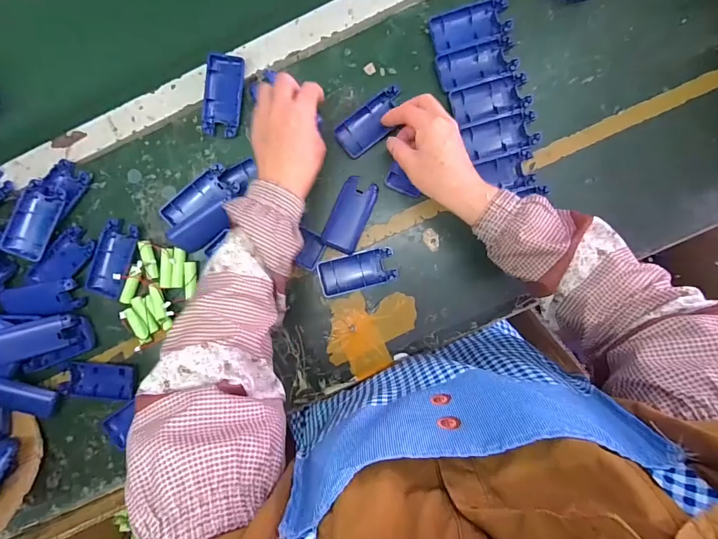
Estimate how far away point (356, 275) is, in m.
0.485
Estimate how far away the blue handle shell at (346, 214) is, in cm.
48.8
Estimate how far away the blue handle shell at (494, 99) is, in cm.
47.7
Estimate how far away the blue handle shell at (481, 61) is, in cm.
47.8
